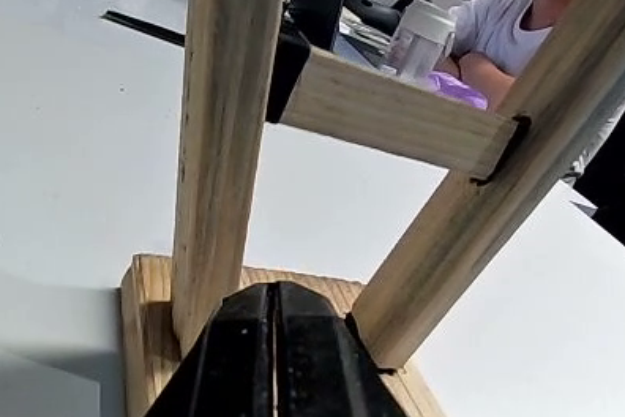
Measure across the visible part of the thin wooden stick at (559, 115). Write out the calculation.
Actual size ≈ 3.4 cm
Endpoints: (516, 85), (589, 137)
Size in pixels = √((589 - 516)² + (137 - 85)²) = 90 px
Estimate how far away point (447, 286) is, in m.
0.211
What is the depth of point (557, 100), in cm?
17.9
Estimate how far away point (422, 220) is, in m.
0.217
